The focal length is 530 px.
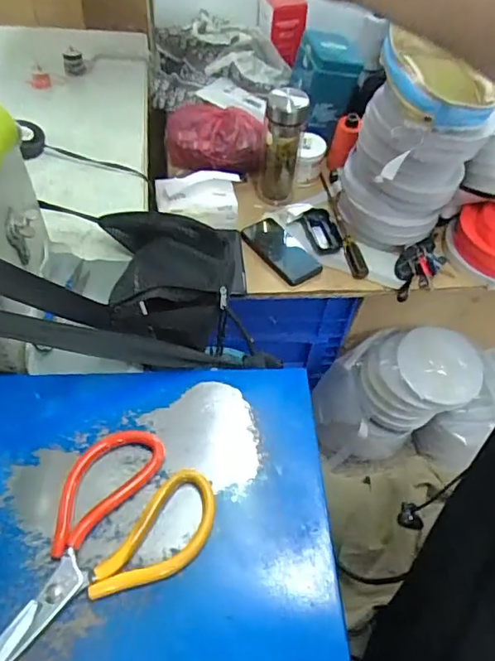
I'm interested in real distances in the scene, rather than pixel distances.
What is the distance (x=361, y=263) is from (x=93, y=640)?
79.2 centimetres

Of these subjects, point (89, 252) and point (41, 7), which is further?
point (41, 7)

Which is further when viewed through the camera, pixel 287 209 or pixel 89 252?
pixel 287 209

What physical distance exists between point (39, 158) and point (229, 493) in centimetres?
52.4

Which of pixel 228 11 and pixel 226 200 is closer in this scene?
pixel 226 200

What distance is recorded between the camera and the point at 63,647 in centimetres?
34.2

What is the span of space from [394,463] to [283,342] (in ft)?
1.443

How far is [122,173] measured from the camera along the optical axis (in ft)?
2.246

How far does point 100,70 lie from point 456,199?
0.685 meters

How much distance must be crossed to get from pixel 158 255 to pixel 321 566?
332mm

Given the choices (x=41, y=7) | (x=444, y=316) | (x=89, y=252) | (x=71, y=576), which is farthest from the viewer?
(x=444, y=316)

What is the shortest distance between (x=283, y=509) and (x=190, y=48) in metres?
1.142

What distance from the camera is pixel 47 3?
922mm

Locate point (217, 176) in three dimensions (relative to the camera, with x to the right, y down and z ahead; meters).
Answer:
(-0.054, -0.277, 0.951)

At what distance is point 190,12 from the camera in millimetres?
1152

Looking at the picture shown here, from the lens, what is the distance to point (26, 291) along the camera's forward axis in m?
0.411

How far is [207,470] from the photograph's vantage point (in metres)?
0.414

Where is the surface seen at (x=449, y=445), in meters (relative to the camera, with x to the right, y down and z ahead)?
(0.443, 0.251, 1.160)

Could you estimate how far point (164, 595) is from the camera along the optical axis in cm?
36.5

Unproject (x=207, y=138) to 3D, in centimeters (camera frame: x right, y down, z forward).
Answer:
(-8.1, -38.8, 107.4)

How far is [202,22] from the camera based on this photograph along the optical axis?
121.0 centimetres

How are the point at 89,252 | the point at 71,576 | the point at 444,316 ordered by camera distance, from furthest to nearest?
the point at 444,316, the point at 89,252, the point at 71,576

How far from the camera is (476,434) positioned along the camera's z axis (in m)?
1.139
